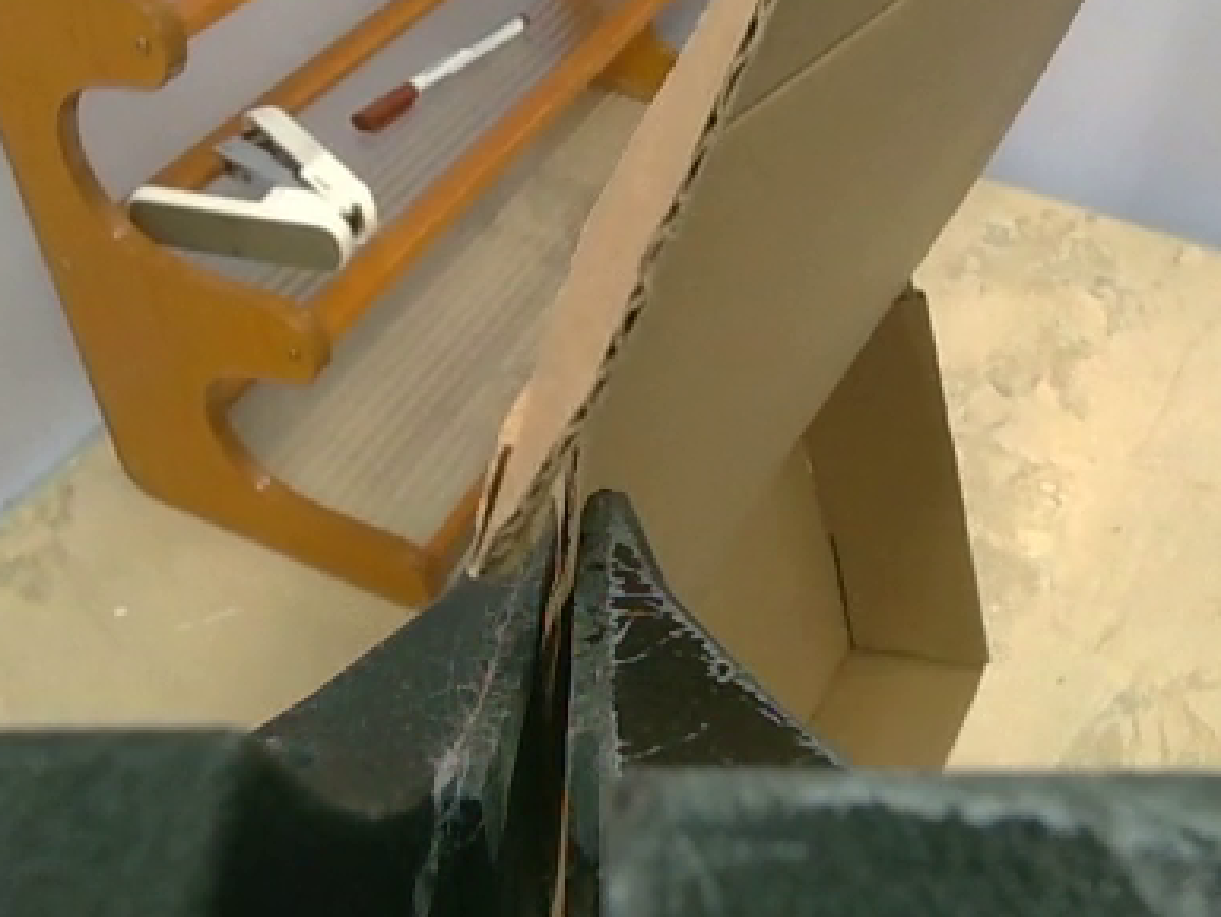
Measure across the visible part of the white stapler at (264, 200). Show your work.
Physical span ≈ 7.4 cm
Endpoints: (213, 252), (323, 143)
Span in the image = √((323 − 213)² + (252 − 143)²) = 155 px
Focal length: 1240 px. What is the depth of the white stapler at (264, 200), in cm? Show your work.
Depth = focal length × physical span ÷ span in the image = 1240 × 7.4 ÷ 155 = 59.2 cm
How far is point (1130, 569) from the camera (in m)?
0.64
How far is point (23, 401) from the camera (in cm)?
65.0
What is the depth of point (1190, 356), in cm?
76.0
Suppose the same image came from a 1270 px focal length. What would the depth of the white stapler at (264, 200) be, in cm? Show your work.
Depth = focal length × physical span ÷ span in the image = 1270 × 7.4 ÷ 155 = 60.6 cm
